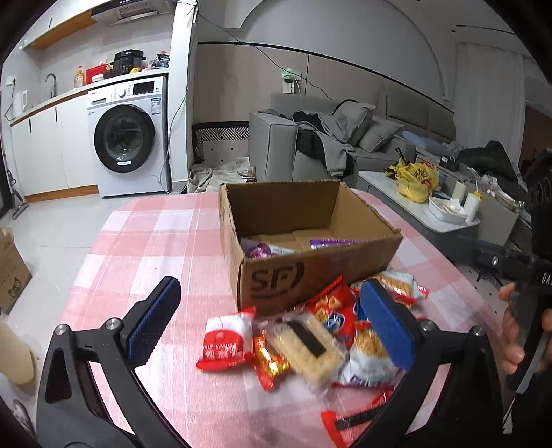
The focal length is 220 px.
Measure how far the open cardboard box at (276, 280) and the washing machine at (129, 137) are from each other. Measure in millimeters. Just the number. 2006
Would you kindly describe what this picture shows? The picture shows a black two-fingered gripper facing a table on which several wrapped packages lie around an open box, with a sofa and household furnishings in the background.
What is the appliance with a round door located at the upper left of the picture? It is a washing machine.
Between the table at (147, 242) and the grey sofa at (273, 148), how far is it, in millimeters? Just the number. 1150
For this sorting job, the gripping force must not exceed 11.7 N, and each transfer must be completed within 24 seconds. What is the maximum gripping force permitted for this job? The maximum permitted gripping force is 11.7 N.
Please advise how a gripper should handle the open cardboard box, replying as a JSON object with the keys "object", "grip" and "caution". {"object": "open cardboard box", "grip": "Pinch one upright wall at its upper edge with gentle force.", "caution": "Avoid crushing the cardboard, and keep the box level so that its contents do not spill."}
